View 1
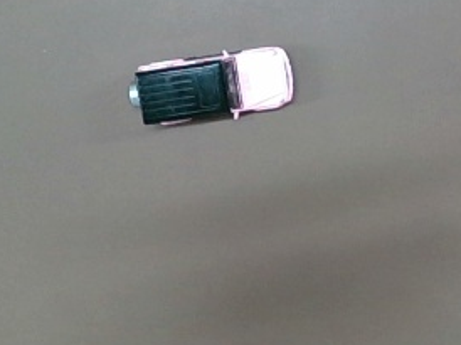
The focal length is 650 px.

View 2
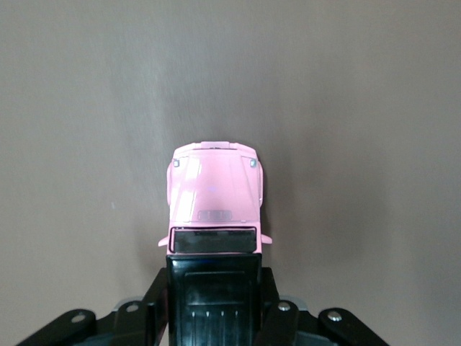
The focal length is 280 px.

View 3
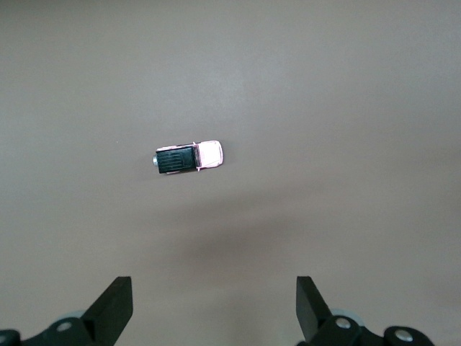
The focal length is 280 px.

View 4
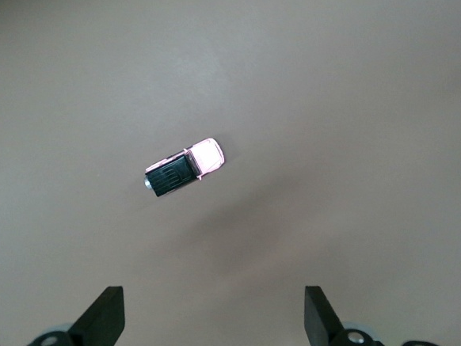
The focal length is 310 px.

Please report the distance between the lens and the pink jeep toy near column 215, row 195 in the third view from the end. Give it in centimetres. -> 14.3
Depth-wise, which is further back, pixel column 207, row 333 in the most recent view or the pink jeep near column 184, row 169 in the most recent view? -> pixel column 207, row 333 in the most recent view
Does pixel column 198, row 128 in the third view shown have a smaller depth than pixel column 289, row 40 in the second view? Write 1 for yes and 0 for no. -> 0
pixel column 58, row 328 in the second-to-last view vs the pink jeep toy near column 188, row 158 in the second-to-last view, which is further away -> pink jeep toy near column 188, row 158 in the second-to-last view
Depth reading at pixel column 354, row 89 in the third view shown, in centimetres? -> 54.7
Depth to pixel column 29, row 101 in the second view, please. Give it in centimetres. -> 16.0
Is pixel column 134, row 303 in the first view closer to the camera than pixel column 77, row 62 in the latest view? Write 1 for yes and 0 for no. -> 0
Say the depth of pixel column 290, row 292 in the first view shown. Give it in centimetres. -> 59.2
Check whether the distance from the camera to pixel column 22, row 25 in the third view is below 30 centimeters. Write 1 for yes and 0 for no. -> 0
